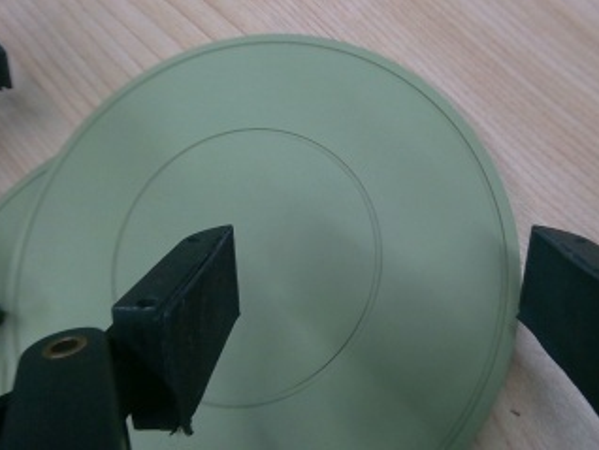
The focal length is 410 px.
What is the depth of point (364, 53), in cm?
14.7
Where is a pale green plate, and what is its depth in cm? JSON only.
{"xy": [277, 136], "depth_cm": 13.8}
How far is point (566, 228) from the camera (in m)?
0.127
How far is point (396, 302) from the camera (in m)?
0.120
